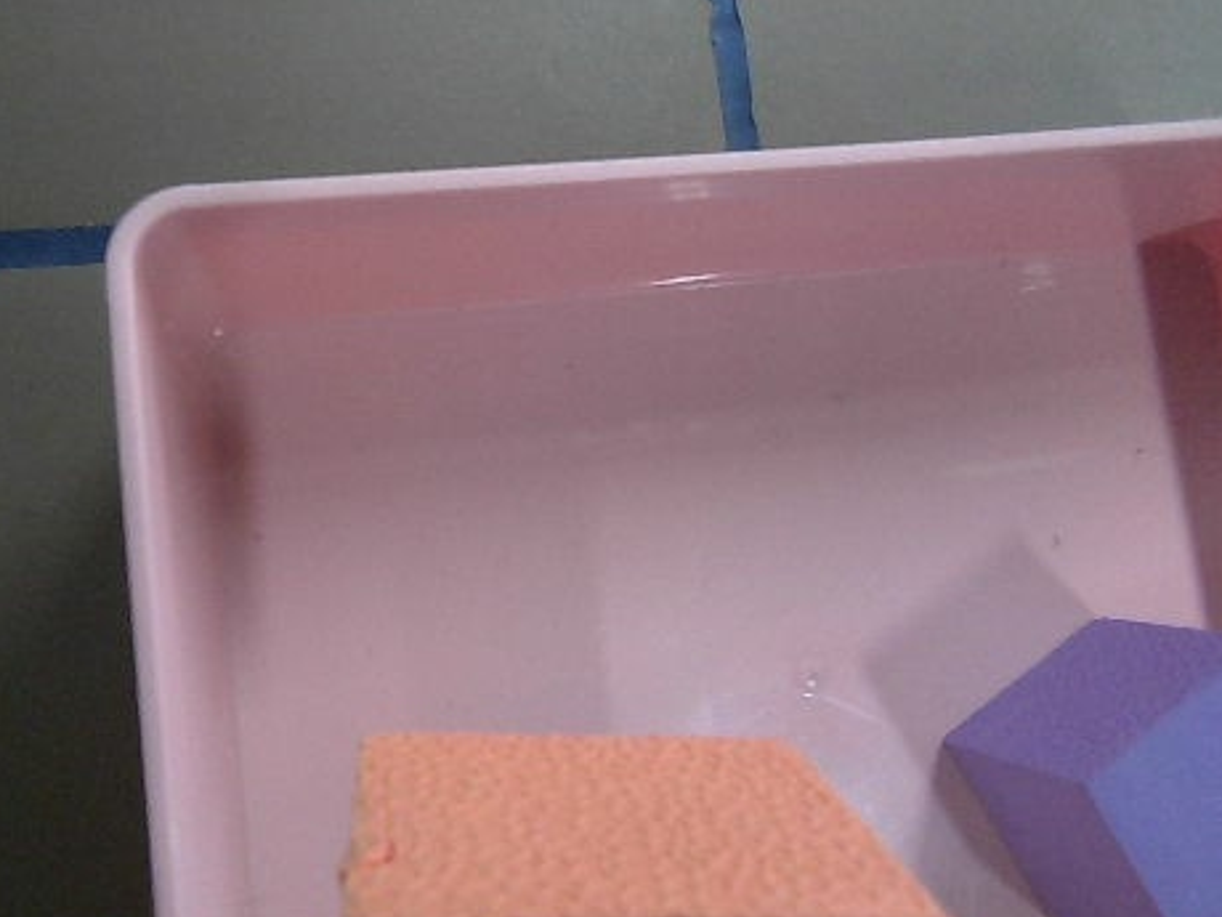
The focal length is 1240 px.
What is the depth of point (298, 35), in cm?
33.8
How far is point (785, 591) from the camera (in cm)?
34.3
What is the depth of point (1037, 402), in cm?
36.7
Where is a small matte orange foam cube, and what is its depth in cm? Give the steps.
Pixel: (516, 859)
Endpoints: (346, 862), (899, 862)
Size in the image = 899 - 346 = 553 px
True size ≈ 4.6 cm
Distance = focal length · true size / size in the image = 1240 · 4.6 / 553 = 10.3 cm
